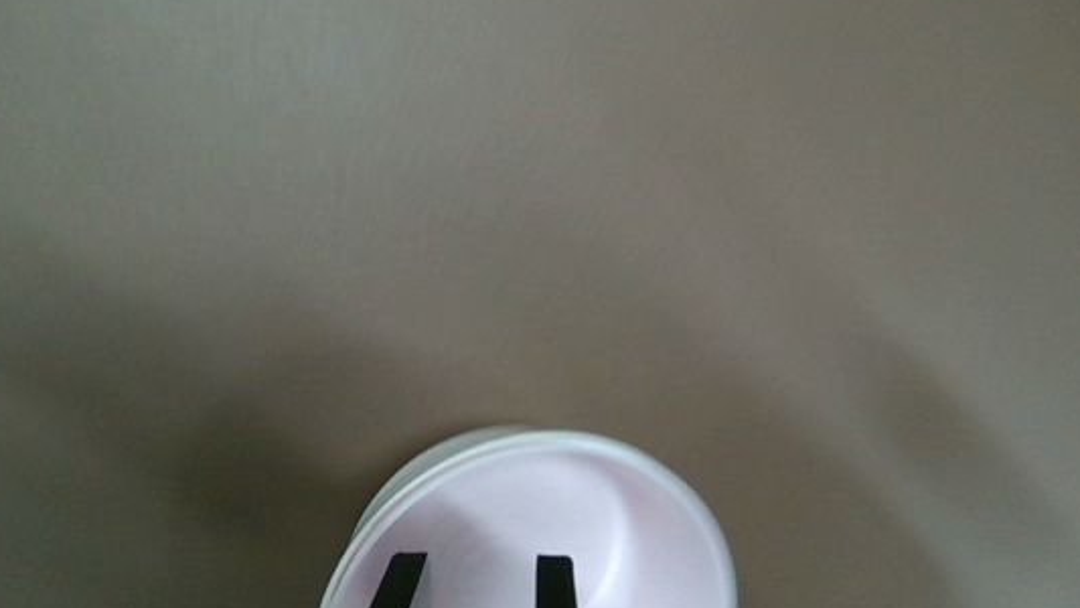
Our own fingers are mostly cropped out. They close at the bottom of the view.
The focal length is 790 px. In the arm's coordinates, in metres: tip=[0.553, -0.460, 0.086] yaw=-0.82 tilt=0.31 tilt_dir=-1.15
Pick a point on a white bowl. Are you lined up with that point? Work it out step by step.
White bowl: pixel (491, 499)
Where the gripper would land: (424, 470)
Gap right in the picture ≈ 0.018 m
Gap up in the picture ≈ -0.009 m
Picture right, in the arm's axes = (cos(yaw), sin(yaw)) = (cos(-0.82), sin(-0.82)) = (0.682, -0.731)
Picture up, in the arm's axes = (-sin(yaw), cos(yaw)) = (0.731, 0.682)
Move = gap right × picture right + gap up × picture up = 0.018 × (0.682, -0.731) + (-0.009) × (0.731, 0.682) = (0.006, -0.019) m
Target = tip + move = (0.553, -0.460) + (0.006, -0.019) = (0.559, -0.479) m
Distance to move = √(0.006² + (-0.019)²) = 0.01992 m
Lined up (within 0.02 m)? 0.01992 < 0.02, so yes
